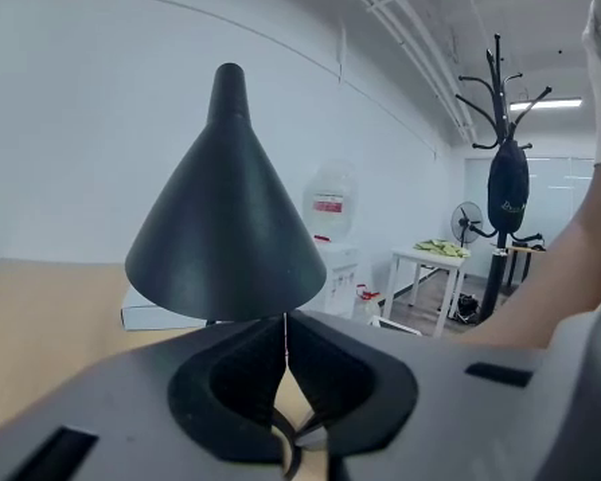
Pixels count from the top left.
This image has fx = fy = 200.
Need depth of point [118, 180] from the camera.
I'd say 0.65 metres.
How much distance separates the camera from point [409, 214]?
2.43 metres.
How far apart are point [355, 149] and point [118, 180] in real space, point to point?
They're about 1.63 metres apart.
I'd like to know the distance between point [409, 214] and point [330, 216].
It comes to 1.71 metres.
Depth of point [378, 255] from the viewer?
Roughly 2.07 metres.
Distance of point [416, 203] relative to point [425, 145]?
~0.94 metres
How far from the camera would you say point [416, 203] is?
The depth is 2.54 metres.
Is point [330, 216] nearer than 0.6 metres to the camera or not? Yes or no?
no
